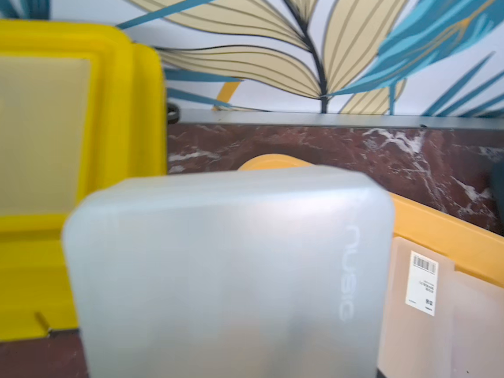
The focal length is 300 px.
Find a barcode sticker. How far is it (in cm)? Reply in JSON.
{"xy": [420, 298], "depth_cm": 30.6}
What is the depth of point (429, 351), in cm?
28.9
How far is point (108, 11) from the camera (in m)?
0.290
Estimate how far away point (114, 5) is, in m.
0.286
